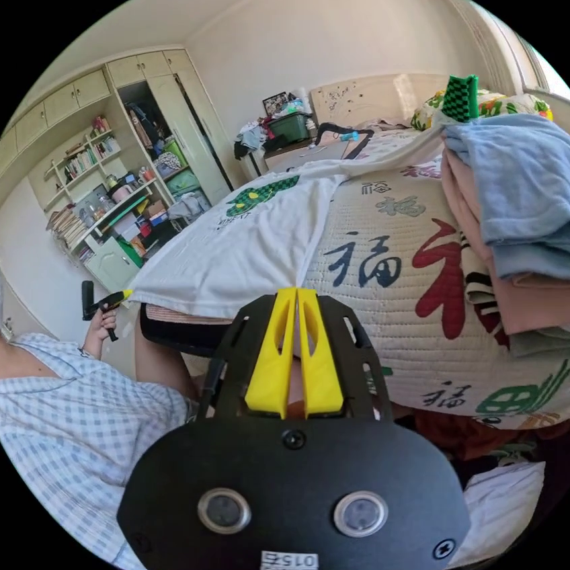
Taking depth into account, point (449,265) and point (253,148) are 2.628 meters apart.
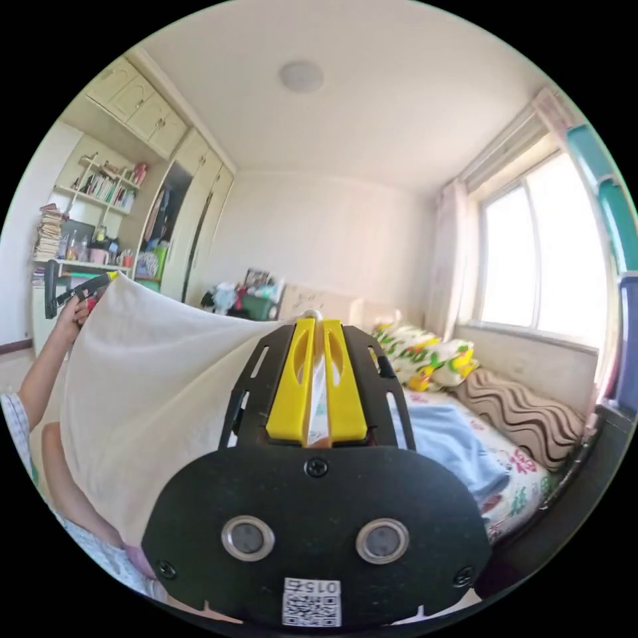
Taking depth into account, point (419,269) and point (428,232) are 0.694 meters apart.
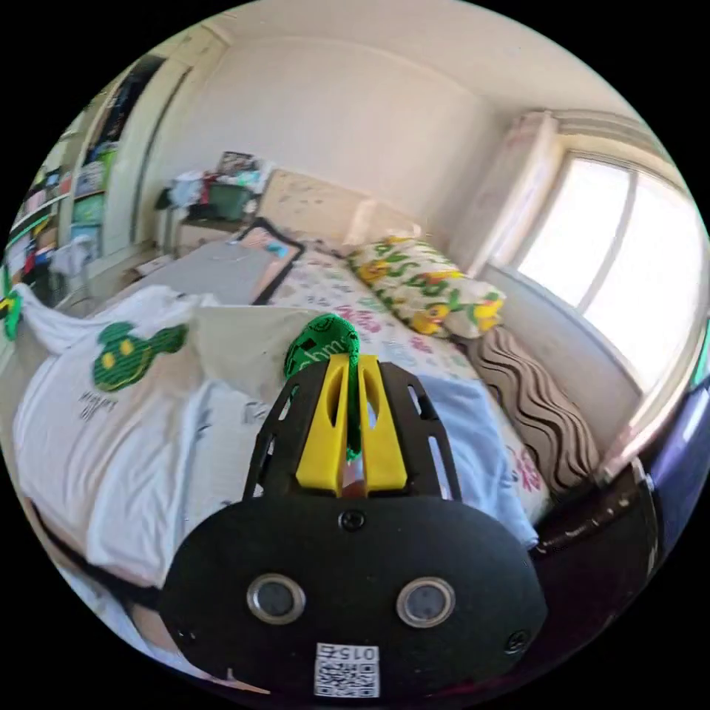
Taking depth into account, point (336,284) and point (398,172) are 1.811 meters apart.
